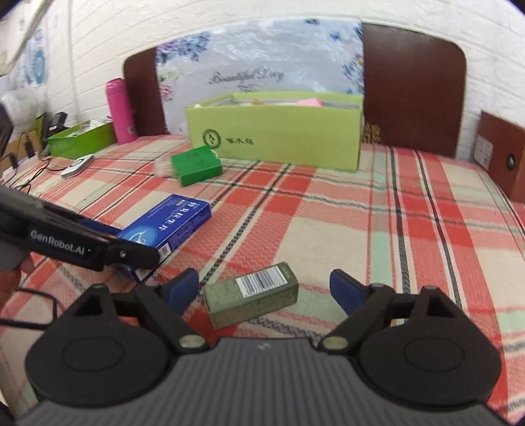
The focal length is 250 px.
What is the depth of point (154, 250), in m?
0.17
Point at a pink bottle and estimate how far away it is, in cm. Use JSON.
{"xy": [115, 87], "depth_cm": 51.4}
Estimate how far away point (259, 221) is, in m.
0.24
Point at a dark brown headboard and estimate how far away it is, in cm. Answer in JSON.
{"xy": [414, 73], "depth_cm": 32.7}
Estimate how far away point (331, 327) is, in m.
0.14
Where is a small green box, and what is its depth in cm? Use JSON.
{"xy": [197, 164], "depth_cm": 32.8}
